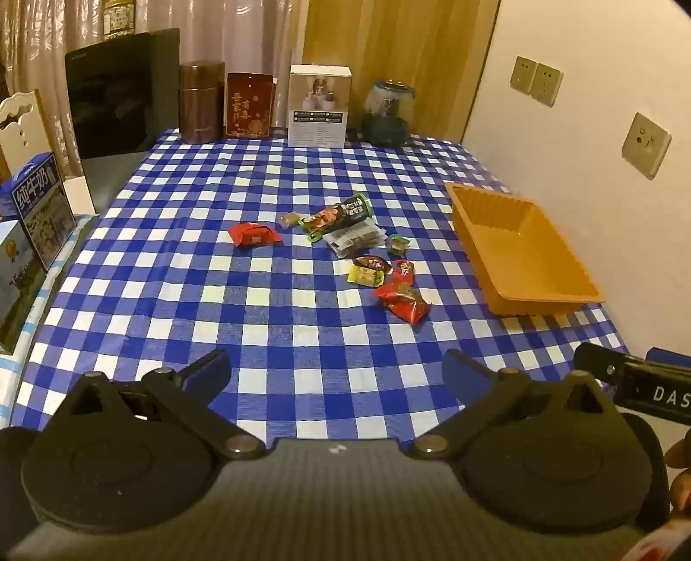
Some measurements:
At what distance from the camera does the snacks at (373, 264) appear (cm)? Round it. 42 cm
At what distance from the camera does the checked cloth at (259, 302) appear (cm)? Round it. 37 cm
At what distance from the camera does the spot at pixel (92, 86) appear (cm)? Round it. 62 cm
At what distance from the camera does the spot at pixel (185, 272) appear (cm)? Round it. 38 cm
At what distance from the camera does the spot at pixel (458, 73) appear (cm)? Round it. 73 cm
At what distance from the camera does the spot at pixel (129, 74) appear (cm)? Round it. 64 cm
